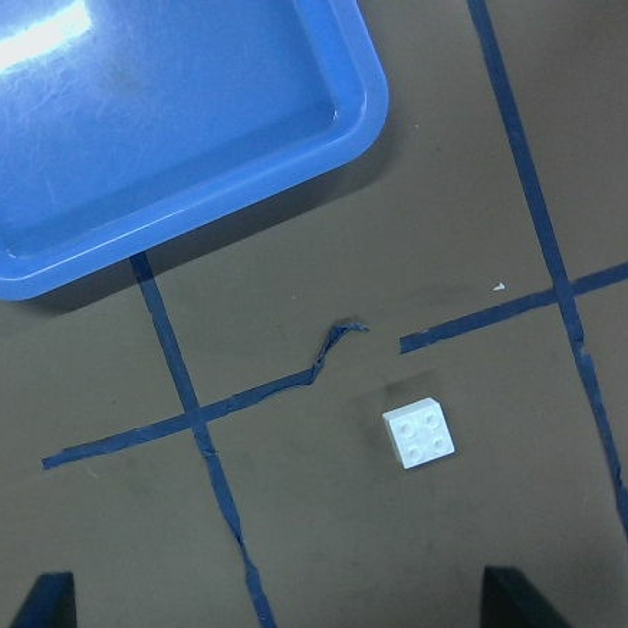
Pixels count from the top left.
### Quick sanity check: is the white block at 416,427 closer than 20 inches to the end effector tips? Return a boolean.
true

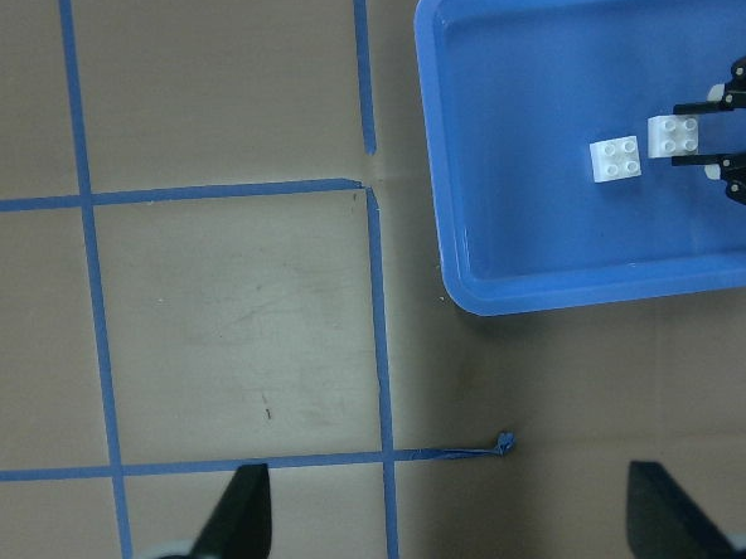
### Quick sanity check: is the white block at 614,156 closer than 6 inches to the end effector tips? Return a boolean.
false

